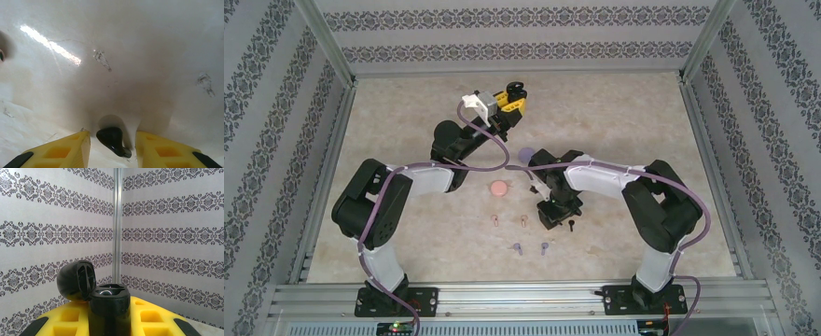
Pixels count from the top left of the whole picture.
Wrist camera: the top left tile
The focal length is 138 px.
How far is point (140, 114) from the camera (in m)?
0.08
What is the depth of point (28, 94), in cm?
8.4
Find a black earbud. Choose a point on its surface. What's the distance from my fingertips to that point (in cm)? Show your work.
Where the fingertips would meet: pixel (113, 137), depth ≈ 9.3 cm
Black earbud: pixel (112, 138), depth ≈ 8.2 cm
Forward = object depth - fingertip depth = 8.2 - 9.3 = -1.1 cm
Right of the fingertips ≈ -0.1 cm
Down from the fingertips ≈ -0.4 cm
Straight-line distance = √(forward² + right² + down²) = √((-1.1)² + (-0.1)² + (-0.4)²) = 1.2 cm
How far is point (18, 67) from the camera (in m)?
0.07
